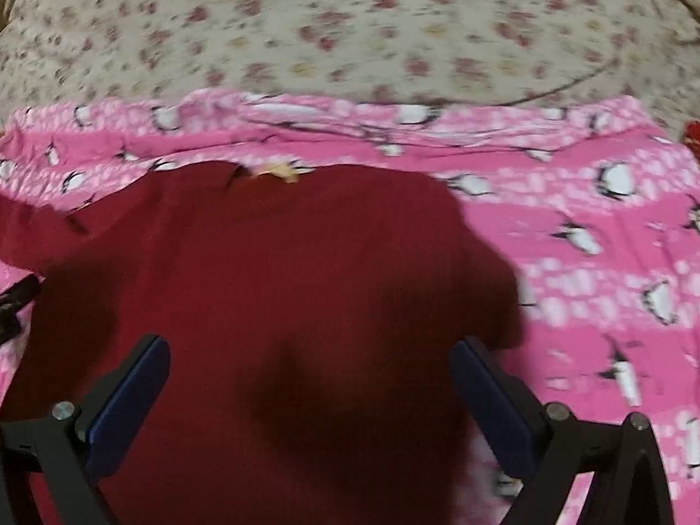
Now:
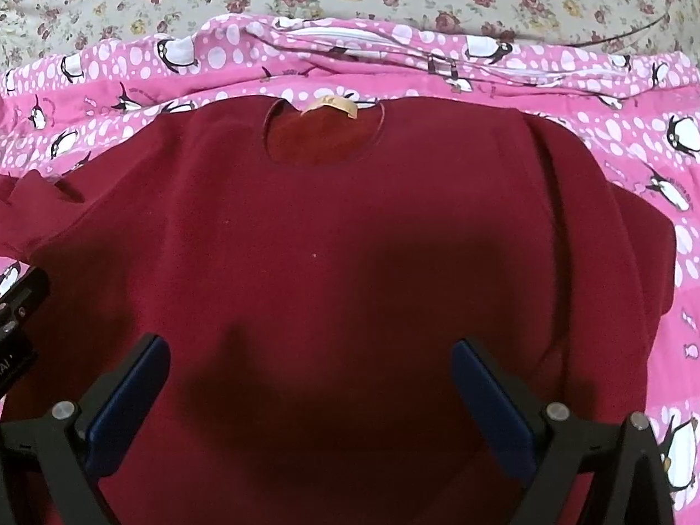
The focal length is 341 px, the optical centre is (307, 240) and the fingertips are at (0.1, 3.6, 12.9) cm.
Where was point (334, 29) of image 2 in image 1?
[286, 105]
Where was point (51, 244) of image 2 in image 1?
[61, 265]
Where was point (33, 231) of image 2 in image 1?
[46, 253]
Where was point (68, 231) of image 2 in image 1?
[76, 257]
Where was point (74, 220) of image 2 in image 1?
[80, 249]
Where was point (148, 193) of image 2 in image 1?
[135, 233]
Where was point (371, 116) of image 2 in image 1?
[309, 179]
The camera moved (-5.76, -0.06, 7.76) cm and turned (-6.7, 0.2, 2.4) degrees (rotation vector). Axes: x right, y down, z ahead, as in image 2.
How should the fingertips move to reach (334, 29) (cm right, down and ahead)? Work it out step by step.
Match in image 1: (286, 105)
Lens distortion: too large to triangulate
Depth by eye ≈ 26.6 cm
Right of the camera ≈ 2.5 cm
Down from the camera ≈ -19.2 cm
Offset = (right, down, depth) - fingertips = (2.5, -19.2, 26.6) - (0.1, 3.6, 12.9) = (2.4, -22.8, 13.7) cm
Is that point where the fingertips would close? no
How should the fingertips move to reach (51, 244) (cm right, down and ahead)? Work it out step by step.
Match in image 1: (61, 265)
Lens distortion: too large to triangulate
Depth by eye ≈ 18.9 cm
Right of the camera ≈ -17.9 cm
Down from the camera ≈ 0.3 cm
Offset = (right, down, depth) - fingertips = (-17.9, 0.3, 18.9) - (0.1, 3.6, 12.9) = (-18.0, -3.3, 6.0) cm
Is that point where the fingertips would close? no
